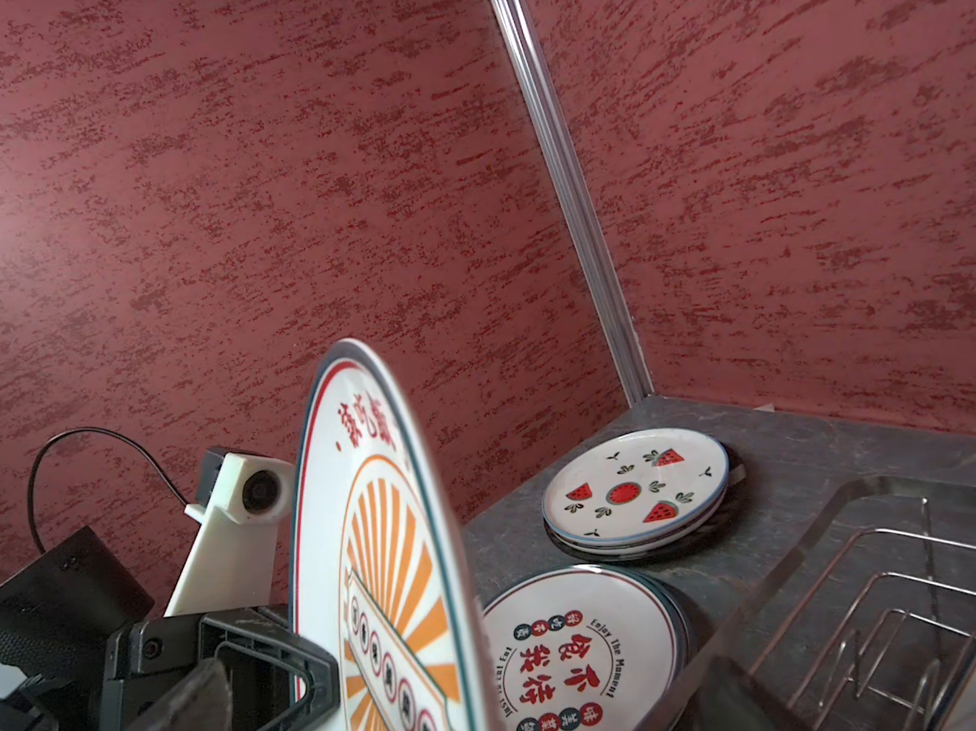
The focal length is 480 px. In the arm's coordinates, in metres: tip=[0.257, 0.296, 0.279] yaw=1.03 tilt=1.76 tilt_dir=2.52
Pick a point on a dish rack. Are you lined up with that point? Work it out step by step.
Dish rack: pixel (858, 629)
Spot straight below the gripper: (466, 719)
Gap right in the picture ≈ 0.201 m
Gap up in the picture ≈ 0.214 m
Picture right, in the arm's axes = (cos(yaw), sin(yaw)) = (cos(1.03), sin(1.03)) = (0.515, 0.857)
Picture up, in the arm's axes = (-sin(yaw), cos(yaw)) = (-0.857, 0.515)
Move = gap right × picture right + gap up × picture up = 0.201 × (0.515, 0.857) + 0.214 × (-0.857, 0.515) = (-0.080, 0.282) m
Target = tip + move = (0.257, 0.296) + (-0.080, 0.282) = (0.177, 0.578) m
Distance to move = √((-0.080)² + 0.282²) = 0.293 m
Lined up (within 0.02 m)? 0.293 ≥ 0.02, so no
